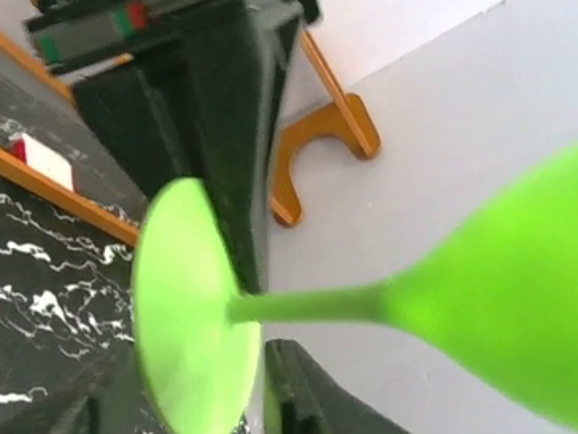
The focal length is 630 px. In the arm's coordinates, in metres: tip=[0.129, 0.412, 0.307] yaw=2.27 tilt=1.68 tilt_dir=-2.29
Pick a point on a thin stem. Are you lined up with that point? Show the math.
Thin stem: pixel (353, 304)
Spot straight below the gripper: (176, 362)
Error right in the image ≈ 0.018 m
Error up in the image ≈ 0.010 m
Image right, in the arm's axes = (cos(yaw), sin(yaw)) = (cos(2.27), sin(2.27)) = (-0.644, 0.765)
Image up, in the arm's axes = (-sin(yaw), cos(yaw)) = (-0.765, -0.644)
Move = error right × image right + error up × image up = 0.018 × (-0.644, 0.765) + 0.010 × (-0.765, -0.644) = (-0.019, 0.007) m
Target = tip + move = (0.129, 0.412) + (-0.019, 0.007) = (0.110, 0.419) m
Length of the move = √((-0.019)² + 0.007²) = 0.02025 m
Lined up (within 0.02 m)? 0.02025 ≥ 0.02, so no
